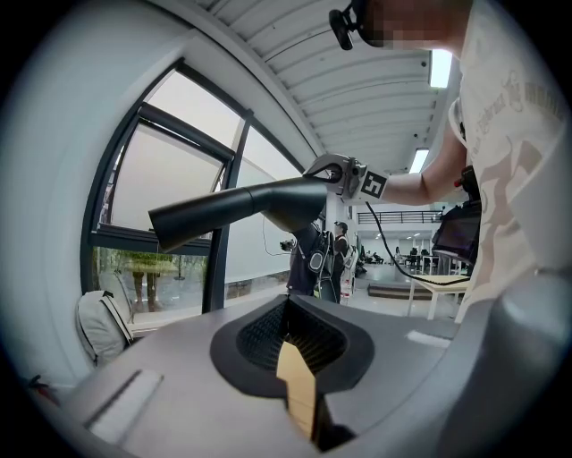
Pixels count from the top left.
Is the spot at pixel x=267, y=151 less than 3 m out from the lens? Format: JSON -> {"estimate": true}
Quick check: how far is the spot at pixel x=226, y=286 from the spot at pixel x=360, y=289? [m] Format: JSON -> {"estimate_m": 3.99}
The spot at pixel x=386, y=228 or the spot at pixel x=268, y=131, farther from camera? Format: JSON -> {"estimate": "spot at pixel x=386, y=228"}
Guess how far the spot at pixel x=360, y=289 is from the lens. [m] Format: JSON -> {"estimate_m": 3.63}
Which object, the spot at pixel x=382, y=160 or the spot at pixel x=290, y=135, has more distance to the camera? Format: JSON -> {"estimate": "spot at pixel x=382, y=160"}
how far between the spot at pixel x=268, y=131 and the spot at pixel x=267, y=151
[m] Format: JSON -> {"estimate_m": 0.30}
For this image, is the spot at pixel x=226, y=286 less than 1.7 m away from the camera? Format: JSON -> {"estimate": true}
